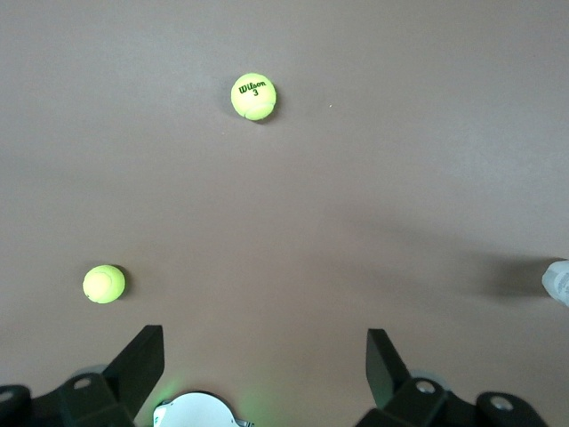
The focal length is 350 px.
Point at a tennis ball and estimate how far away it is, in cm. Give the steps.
Location: (253, 93)
Opposite edges: (233, 86), (273, 106)
Apparent size = √((273 - 233)² + (106 - 86)²) = 45 px
Actual size ≈ 6.5 cm
Distance = focal length · actual size / apparent size = 350 · 6.5 / 45 = 50.6 cm
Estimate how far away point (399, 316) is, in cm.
63.8
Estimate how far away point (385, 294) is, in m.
0.630
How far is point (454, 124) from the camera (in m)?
0.561
